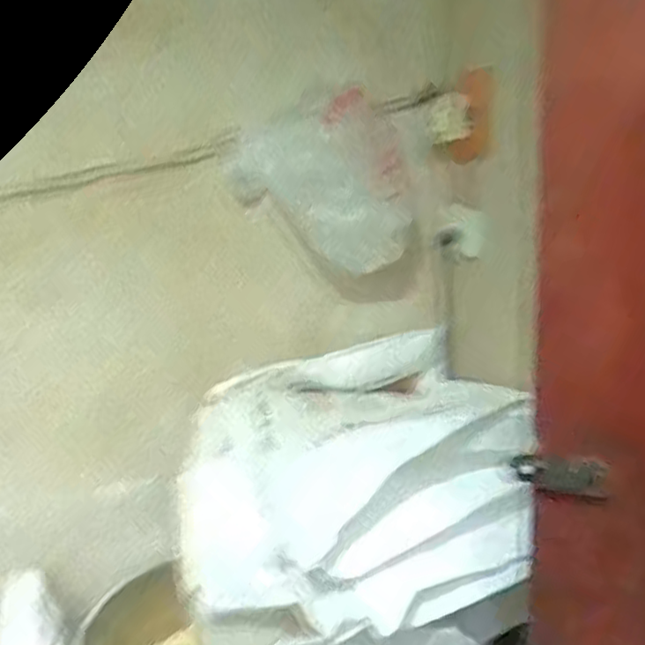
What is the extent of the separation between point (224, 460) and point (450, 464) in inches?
14.60

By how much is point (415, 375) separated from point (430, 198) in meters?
0.359

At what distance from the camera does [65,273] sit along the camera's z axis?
1.293 metres

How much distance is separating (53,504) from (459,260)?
37.66 inches

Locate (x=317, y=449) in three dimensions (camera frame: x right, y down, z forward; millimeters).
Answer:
(-8, 201, 1074)

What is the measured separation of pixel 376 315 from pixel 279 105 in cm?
46.8

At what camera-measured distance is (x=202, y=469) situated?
1102 mm

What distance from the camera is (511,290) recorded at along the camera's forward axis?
54.95 inches

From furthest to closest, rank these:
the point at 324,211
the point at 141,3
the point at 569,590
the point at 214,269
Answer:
the point at 214,269
the point at 324,211
the point at 141,3
the point at 569,590

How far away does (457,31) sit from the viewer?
1.063 m

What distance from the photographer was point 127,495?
1.415 meters

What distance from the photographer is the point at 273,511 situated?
41.41 inches

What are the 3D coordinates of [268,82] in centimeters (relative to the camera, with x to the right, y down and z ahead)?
(-9.2, -41.0, 115.9)

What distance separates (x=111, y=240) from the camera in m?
1.280

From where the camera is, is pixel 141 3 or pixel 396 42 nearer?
pixel 141 3

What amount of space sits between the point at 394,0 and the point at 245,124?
0.340 m

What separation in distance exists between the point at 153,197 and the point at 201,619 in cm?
72.1

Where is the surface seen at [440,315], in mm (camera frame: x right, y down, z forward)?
(248, -16, 1435)

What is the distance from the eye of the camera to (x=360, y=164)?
1.179 m

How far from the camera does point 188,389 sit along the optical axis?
1404 millimetres

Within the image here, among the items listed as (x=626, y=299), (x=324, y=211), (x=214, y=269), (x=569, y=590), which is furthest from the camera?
(x=214, y=269)

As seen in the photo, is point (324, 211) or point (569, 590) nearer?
point (569, 590)

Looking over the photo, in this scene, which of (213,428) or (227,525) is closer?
(227,525)
